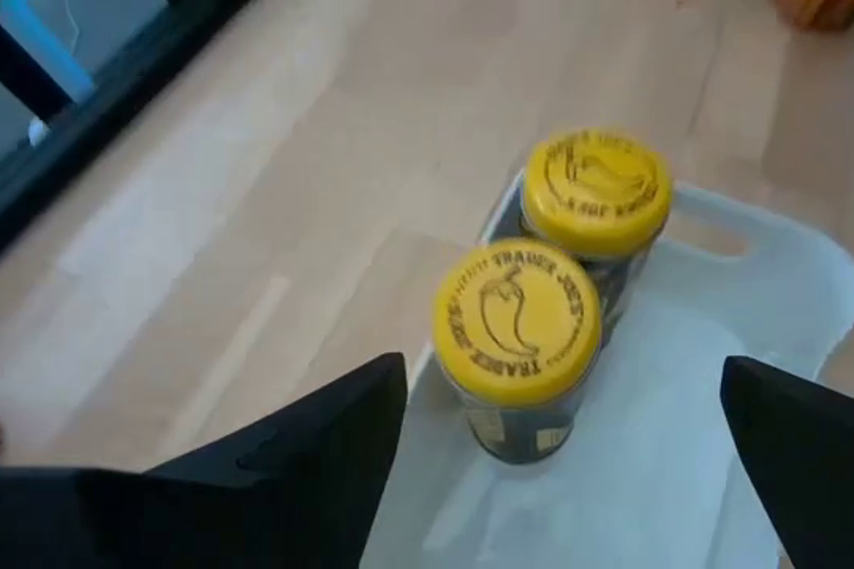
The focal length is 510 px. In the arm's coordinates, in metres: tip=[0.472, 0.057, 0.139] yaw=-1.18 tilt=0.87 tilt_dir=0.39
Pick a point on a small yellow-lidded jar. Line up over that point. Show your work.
Small yellow-lidded jar: at (517, 302)
Spot straight below the gripper: (539, 426)
Offset right in the image ≈ -0.007 m
Offset up in the image ≈ 0.031 m
Image right, in the arm's axes = (cos(yaw), sin(yaw)) = (cos(-1.18), sin(-1.18)) = (0.381, -0.925)
Image up, in the arm's axes = (-sin(yaw), cos(yaw)) = (0.925, 0.381)
Move = offset right * image right + offset up * image up = -0.007 * (0.381, -0.925) + 0.031 * (0.925, 0.381) = (0.026, 0.018) m
Target = tip + move = (0.472, 0.057) + (0.026, 0.018) = (0.498, 0.075) m
Distance to move = sqrt(0.026^2 + 0.018^2) = 0.032 m
Lined up to begin with (within 0.02 m)? 0.032 >= 0.02, so no
